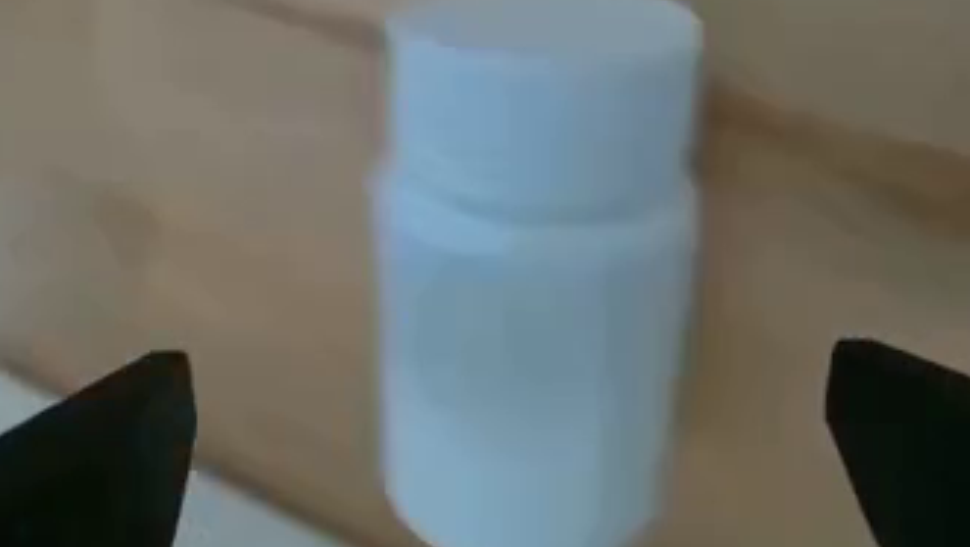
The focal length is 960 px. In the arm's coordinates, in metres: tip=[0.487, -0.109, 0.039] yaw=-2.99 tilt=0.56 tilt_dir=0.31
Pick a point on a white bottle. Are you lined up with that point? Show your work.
White bottle: pixel (536, 272)
Spot straight below the gripper: (504, 376)
Offset right in the picture ≈ 0.005 m
Offset up in the picture ≈ 0.017 m
Picture right, in the arm's axes = (cos(yaw), sin(yaw)) = (cos(-2.99), sin(-2.99)) = (-0.989, -0.151)
Picture up, in the arm's axes = (-sin(yaw), cos(yaw)) = (0.151, -0.989)
Move = offset right × picture right + offset up × picture up = 0.005 × (-0.989, -0.151) + 0.017 × (0.151, -0.989) = (-0.002, -0.018) m
Goal = tip + move = (0.487, -0.109) + (-0.002, -0.018) = (0.485, -0.127) m
Length of the move = √((-0.002)² + (-0.018)²) = 0.018 m
Lined up (within 0.02 m)? 0.018 < 0.02, so yes
